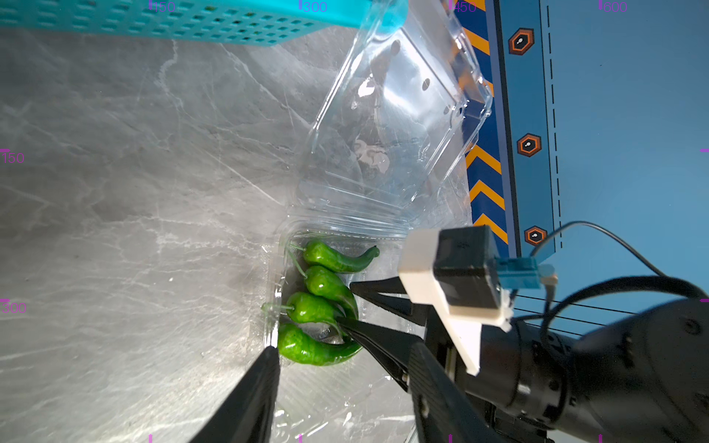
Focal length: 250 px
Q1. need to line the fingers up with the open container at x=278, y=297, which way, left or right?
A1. To bring the tool in line with the open container at x=278, y=297, nudge it left.

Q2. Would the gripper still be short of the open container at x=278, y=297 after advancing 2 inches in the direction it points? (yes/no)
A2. yes

